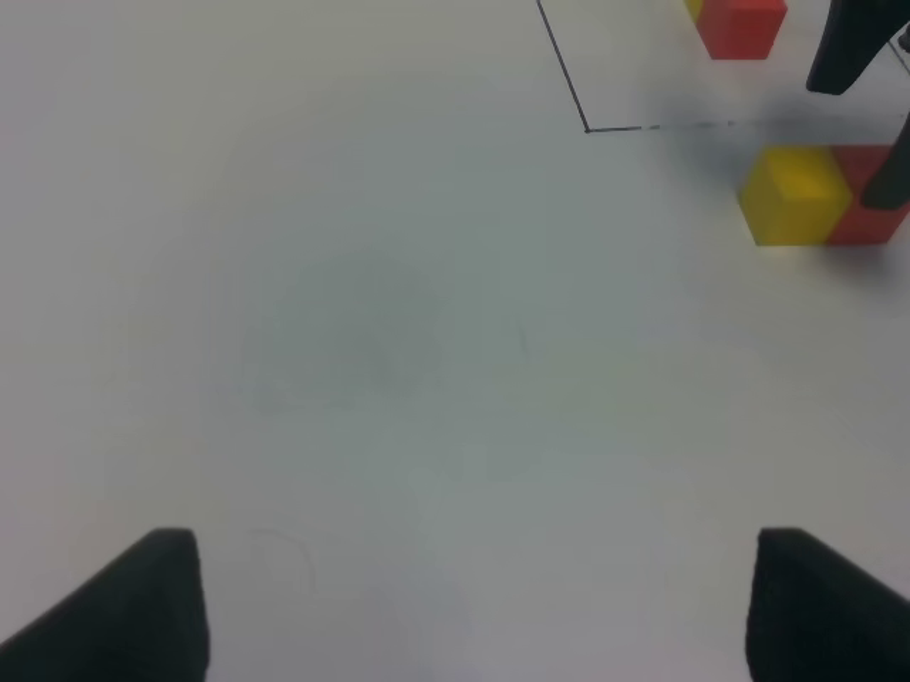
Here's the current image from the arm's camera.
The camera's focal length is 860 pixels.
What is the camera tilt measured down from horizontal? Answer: Approx. 52°
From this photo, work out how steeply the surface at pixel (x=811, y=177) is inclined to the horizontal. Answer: Approx. 4°
